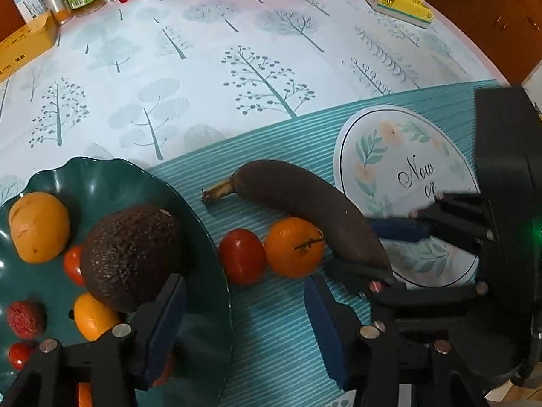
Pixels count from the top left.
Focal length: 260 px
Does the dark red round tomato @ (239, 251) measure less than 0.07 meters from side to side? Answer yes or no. Yes
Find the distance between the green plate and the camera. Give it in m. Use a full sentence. From the look of it, the green plate is 0.184 meters from the camera.
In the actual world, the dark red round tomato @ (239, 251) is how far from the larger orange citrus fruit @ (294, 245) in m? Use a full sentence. A string stretched from the dark red round tomato @ (239, 251) to the larger orange citrus fruit @ (294, 245) would measure 0.033 meters.
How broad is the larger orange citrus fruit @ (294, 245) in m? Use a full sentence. The estimated width of the larger orange citrus fruit @ (294, 245) is 0.038 meters.
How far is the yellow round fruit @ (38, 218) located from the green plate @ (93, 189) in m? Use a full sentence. The distance separating the yellow round fruit @ (38, 218) and the green plate @ (93, 189) is roughly 0.053 meters.
